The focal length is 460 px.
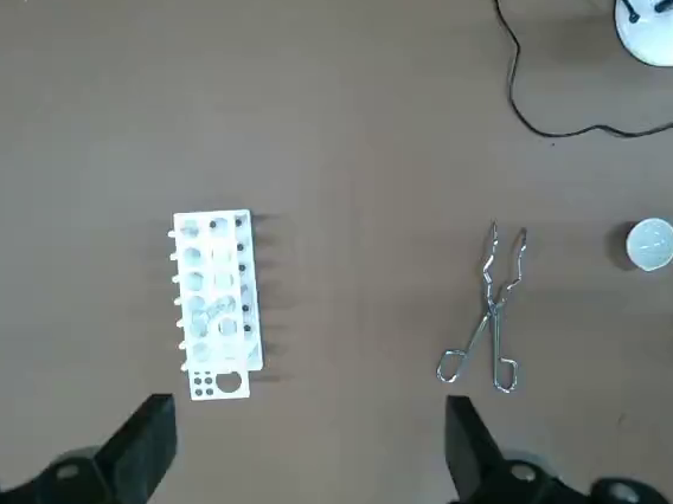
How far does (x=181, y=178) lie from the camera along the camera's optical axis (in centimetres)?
60.9

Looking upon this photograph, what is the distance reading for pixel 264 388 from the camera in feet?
2.10

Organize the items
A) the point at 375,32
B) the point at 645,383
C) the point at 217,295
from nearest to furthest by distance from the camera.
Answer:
the point at 217,295 → the point at 375,32 → the point at 645,383

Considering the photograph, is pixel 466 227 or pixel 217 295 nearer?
pixel 217 295

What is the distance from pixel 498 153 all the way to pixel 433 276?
0.18m

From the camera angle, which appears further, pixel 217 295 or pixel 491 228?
pixel 491 228

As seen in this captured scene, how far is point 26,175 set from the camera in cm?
61.1

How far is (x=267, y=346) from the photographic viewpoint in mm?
633

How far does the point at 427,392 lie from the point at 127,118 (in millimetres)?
547

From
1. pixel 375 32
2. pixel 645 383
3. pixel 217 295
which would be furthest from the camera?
pixel 645 383

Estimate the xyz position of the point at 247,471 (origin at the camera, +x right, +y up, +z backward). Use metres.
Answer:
(-0.128, -0.314, -0.654)

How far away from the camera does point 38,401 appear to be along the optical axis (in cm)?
64.5

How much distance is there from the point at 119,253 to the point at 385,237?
14.18 inches

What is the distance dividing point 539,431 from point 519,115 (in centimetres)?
43.7

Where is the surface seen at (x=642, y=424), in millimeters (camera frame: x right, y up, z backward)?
(432, -243, -640)

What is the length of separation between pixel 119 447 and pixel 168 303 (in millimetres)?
549

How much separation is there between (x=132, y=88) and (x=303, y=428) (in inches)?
20.30

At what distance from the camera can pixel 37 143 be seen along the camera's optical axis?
60.6cm

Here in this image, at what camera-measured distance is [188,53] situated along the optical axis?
591 millimetres

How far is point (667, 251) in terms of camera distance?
23.36 inches

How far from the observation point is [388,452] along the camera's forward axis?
64.8 centimetres

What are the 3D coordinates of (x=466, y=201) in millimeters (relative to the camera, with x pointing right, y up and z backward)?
(172, 67, -608)
